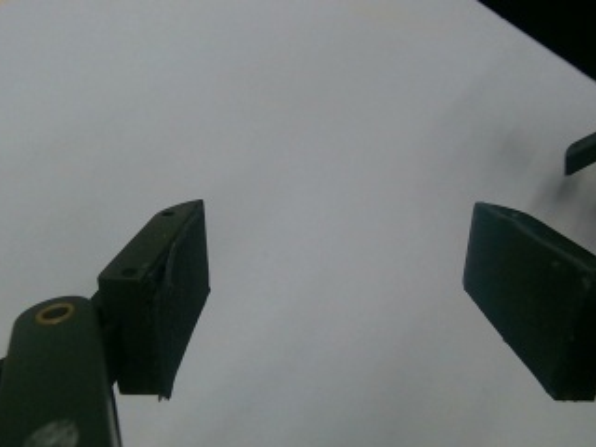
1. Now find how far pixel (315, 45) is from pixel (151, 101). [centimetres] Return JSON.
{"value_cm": 15.0}
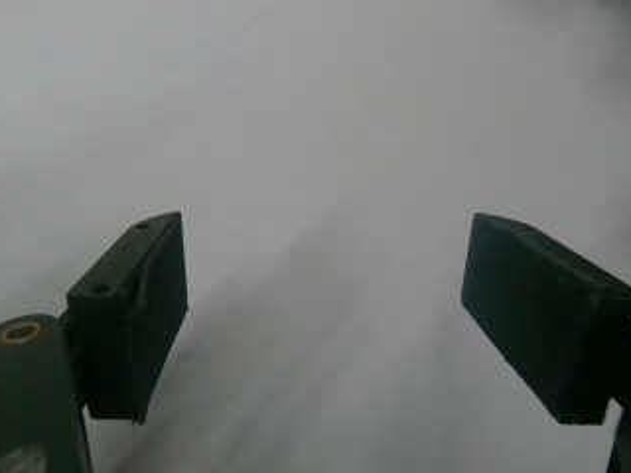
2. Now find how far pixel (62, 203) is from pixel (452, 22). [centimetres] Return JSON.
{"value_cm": 21.4}
